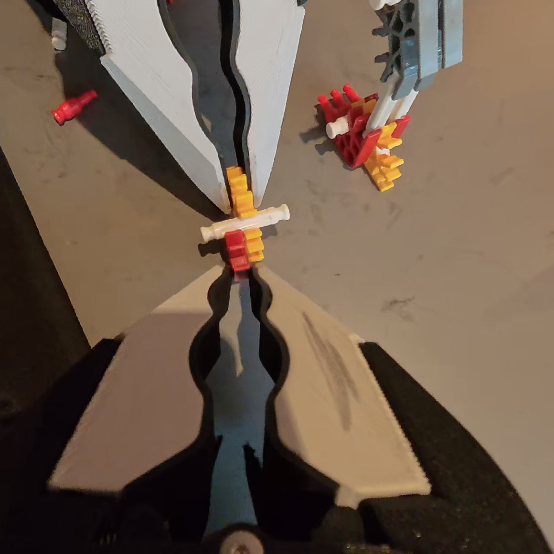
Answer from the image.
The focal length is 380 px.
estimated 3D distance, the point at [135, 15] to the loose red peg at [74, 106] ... 8 centimetres.
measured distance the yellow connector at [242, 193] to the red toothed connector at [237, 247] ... 2 centimetres.
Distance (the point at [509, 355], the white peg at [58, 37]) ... 24 centimetres.
